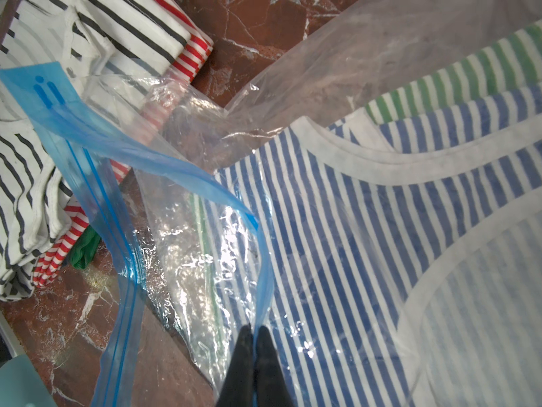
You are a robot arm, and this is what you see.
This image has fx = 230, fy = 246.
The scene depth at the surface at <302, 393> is 17.3 cm.
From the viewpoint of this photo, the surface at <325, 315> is 17.6 cm away.
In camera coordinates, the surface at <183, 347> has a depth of 21.1 cm.
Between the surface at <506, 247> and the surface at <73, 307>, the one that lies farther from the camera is the surface at <73, 307>.
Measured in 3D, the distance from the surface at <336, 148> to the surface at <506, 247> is 12.2 cm.
